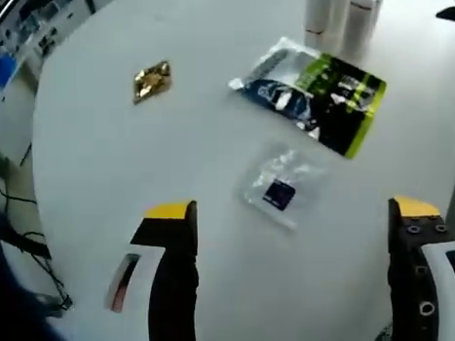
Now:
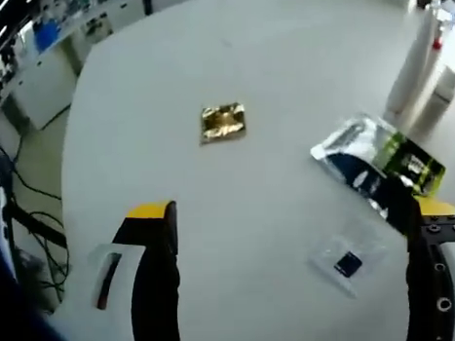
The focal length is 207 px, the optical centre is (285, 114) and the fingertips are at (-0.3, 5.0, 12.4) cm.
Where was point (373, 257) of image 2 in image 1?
[308, 184]
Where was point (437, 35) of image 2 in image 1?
out of view
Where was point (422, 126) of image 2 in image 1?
[348, 42]
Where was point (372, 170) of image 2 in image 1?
[297, 92]
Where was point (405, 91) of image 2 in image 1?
[320, 10]
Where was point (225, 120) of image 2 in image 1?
[154, 78]
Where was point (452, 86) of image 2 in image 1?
out of view
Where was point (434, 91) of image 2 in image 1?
[350, 2]
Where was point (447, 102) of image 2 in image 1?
[369, 11]
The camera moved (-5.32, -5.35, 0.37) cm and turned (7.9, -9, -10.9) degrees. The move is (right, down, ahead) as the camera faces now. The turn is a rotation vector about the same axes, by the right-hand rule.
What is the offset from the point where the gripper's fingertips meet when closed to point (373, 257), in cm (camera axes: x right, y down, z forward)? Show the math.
Match in image 1: (308, 184)
Lens distortion: too large to triangulate
Estimated depth ≈ 15.7 cm
Right of the camera ≈ 8.9 cm
Down from the camera ≈ 14.4 cm
Offset = (right, down, depth) - fingertips = (8.9, 14.4, 15.7) - (-0.3, 5.0, 12.4) = (9.2, 9.4, 3.3) cm
If I closed now, would that point be between the fingertips? no
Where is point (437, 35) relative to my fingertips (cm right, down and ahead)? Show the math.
Match in image 1: out of view, so can't triangulate
Estimated depth ≈ 19.8 cm
Right of the camera ≈ 19.7 cm
Down from the camera ≈ -10.1 cm
Offset = (right, down, depth) - fingertips = (19.7, -10.1, 19.8) - (-0.3, 5.0, 12.4) = (20.0, -15.1, 7.4) cm
If I closed now, would that point be between the fingertips? no
